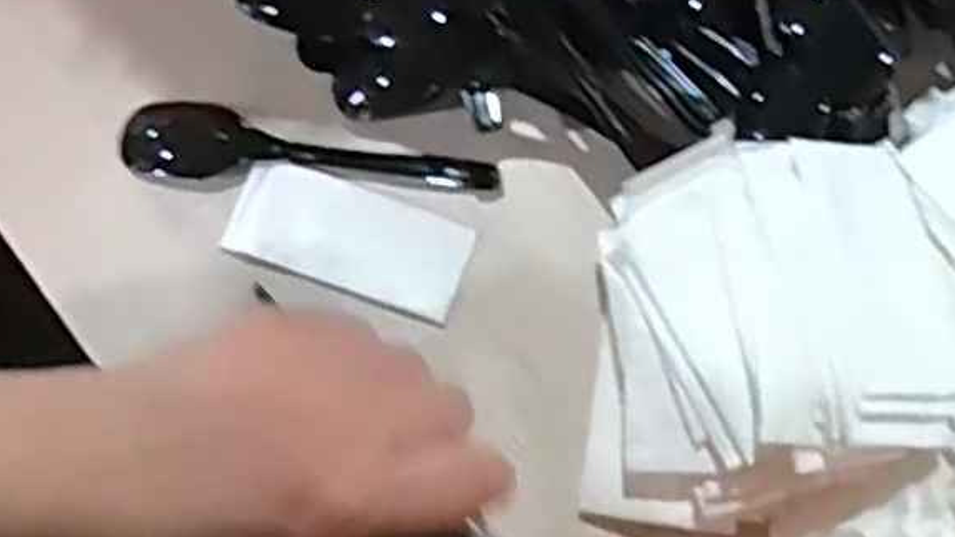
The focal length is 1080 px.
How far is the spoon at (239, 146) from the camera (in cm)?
45.4
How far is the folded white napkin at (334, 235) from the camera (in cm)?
44.3
